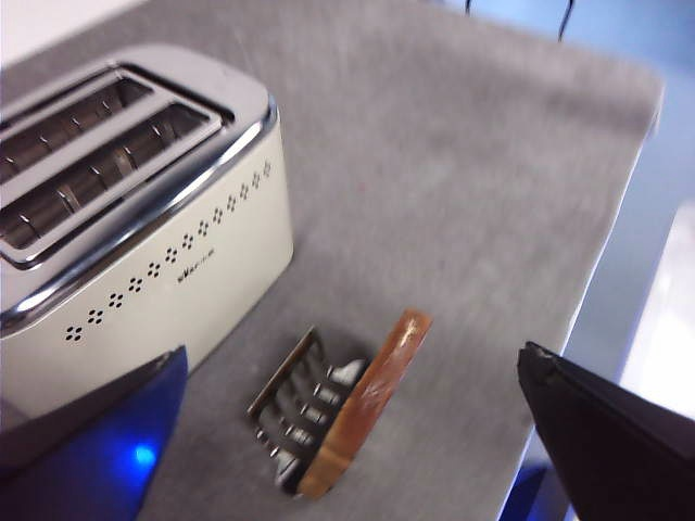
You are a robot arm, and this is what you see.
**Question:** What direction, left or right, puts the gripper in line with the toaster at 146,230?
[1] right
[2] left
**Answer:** 2

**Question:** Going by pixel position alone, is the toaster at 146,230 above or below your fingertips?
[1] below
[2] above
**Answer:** 2

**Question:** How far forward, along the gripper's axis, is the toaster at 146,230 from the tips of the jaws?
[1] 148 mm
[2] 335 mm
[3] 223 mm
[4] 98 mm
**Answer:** 1

